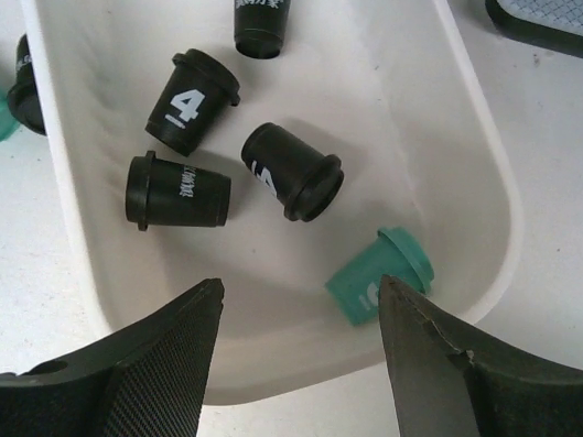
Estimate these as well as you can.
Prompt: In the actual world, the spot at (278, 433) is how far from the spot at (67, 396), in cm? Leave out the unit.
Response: 16.6

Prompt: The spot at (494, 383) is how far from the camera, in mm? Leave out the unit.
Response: 61

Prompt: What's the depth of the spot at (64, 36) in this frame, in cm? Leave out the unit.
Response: 18.8

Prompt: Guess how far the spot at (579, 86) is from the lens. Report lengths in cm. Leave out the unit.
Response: 25.4

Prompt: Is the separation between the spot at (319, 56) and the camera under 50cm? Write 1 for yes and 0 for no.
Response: 1

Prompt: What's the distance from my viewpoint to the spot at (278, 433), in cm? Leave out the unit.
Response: 19.7

